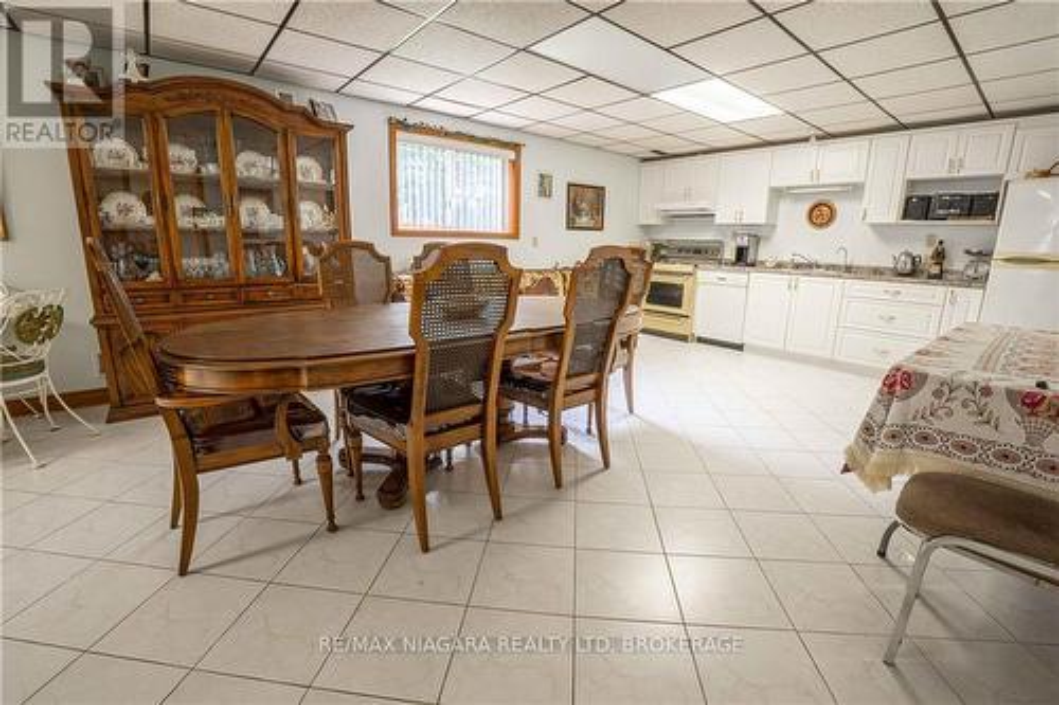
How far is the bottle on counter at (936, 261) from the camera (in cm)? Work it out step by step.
Edge pixels: (939, 239), (934, 279)
Real size ≈ 37.1 cm
Size in pixels = √((939 - 934)² + (279 - 239)²) = 40 px
Focal length ≈ 480 px
Depth = focal length · real size / size in pixels = 480 · 37.1 / 40 = 445.2 cm
